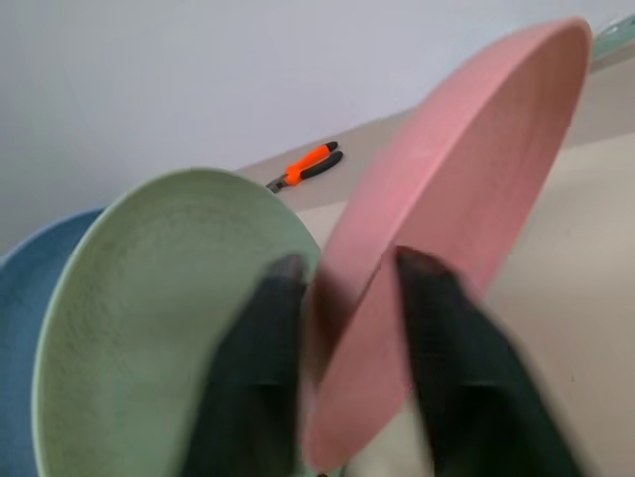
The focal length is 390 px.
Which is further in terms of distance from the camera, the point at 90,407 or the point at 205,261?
the point at 205,261

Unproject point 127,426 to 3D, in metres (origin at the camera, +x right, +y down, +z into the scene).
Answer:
(-0.060, 0.062, 0.126)

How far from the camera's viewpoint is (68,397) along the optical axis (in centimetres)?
10.8

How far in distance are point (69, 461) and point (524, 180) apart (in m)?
0.214

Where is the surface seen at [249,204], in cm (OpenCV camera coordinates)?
(-2.8, -1.5, 17.9)

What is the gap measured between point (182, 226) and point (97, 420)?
0.239 feet

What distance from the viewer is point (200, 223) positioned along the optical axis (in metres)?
0.161

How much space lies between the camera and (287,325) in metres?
0.068

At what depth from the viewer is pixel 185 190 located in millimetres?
155

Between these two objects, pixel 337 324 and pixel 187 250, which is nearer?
pixel 337 324

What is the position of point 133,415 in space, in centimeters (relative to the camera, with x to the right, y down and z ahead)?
(-5.9, 5.9, 12.9)

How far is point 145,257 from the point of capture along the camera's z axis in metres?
0.145

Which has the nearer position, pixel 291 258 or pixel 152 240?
pixel 291 258

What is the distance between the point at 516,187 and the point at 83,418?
20.4 centimetres

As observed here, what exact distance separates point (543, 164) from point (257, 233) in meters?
0.145

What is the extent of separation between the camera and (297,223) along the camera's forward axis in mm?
201

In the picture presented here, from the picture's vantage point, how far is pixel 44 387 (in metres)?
0.098

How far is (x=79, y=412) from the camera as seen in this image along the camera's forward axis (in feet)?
0.364

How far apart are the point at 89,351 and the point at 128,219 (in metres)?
0.045

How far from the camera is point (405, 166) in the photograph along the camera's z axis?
0.269 feet

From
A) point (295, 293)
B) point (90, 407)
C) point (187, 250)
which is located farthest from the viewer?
point (187, 250)

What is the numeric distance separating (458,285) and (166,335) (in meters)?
0.112

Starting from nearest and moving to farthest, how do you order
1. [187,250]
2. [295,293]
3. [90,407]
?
[295,293], [90,407], [187,250]
